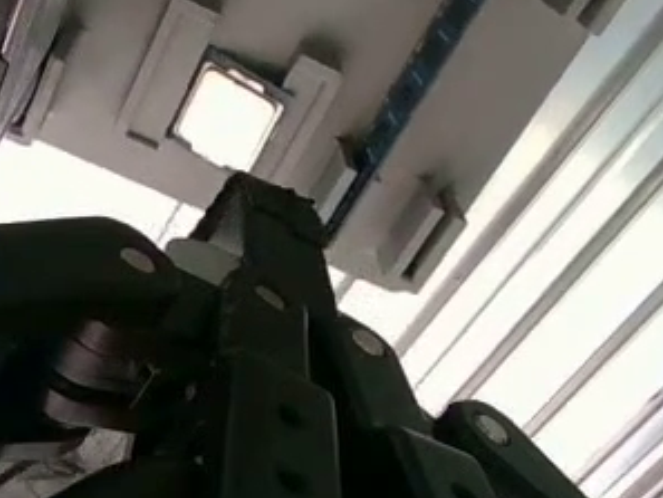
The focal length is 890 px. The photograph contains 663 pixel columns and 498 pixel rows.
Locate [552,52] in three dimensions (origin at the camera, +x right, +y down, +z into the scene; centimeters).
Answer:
(7.6, -6.9, 32.8)

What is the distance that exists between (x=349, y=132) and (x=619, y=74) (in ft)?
0.330

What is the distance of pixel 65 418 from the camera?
104mm

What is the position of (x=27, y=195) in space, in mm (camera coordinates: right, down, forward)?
(-121, -22, 343)

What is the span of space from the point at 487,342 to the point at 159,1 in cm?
20.3

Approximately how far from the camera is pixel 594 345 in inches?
15.87

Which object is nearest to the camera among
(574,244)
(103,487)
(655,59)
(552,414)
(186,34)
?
(103,487)

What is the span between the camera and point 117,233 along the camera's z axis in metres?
0.114

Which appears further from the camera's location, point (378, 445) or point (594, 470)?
point (594, 470)

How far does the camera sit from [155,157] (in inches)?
12.95

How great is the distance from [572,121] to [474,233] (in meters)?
0.056

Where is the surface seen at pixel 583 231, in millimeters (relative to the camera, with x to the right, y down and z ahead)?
(100, -7, 374)

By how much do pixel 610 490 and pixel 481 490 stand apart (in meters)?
0.380

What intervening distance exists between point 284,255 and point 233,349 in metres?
0.040

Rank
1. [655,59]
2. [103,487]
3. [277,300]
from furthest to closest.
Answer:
[655,59] > [277,300] > [103,487]

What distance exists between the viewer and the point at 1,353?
0.094 meters

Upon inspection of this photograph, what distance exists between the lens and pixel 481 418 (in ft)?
0.407

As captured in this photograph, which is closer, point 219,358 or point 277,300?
point 219,358

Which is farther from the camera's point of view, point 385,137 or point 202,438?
point 385,137

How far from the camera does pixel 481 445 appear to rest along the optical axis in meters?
0.118

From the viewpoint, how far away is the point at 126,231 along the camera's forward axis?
11.6 cm

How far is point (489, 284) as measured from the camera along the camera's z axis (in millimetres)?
383
